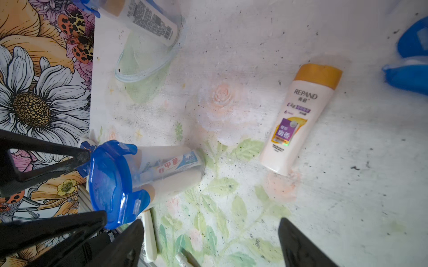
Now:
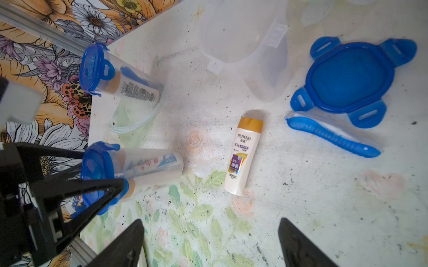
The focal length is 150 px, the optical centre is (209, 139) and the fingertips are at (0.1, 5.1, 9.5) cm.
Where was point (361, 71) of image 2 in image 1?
out of view
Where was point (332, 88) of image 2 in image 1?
out of view
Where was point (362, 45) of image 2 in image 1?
out of view
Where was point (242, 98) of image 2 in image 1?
[306, 37]
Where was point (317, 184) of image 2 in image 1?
[414, 175]
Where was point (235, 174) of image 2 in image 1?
[282, 146]
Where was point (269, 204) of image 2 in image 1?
[322, 190]
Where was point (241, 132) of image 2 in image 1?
[302, 86]
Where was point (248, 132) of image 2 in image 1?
[315, 87]
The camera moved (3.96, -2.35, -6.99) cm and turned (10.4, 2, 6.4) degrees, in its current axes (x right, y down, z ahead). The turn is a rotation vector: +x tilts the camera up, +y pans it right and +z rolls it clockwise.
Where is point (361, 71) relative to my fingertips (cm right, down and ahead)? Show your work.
In image 1: out of view, so can't triangulate
Depth ≈ 19.0 cm
Right of the camera ≈ 19.3 cm
Down from the camera ≈ -8.1 cm
Offset = (right, down, depth) - fingertips = (19.3, -8.1, 19.0) - (0.1, 5.1, 9.5) = (19.2, -13.2, 9.5) cm
Would closing now pinch that exact spot? no
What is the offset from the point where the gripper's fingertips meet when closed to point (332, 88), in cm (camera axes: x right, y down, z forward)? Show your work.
In image 1: out of view, so can't triangulate
Depth ≈ 20.3 cm
Right of the camera ≈ 16.7 cm
Down from the camera ≈ -6.5 cm
Offset = (right, down, depth) - fingertips = (16.7, -6.5, 20.3) - (0.1, 5.1, 9.5) = (16.6, -11.6, 10.8) cm
Would closing now pinch that exact spot? no
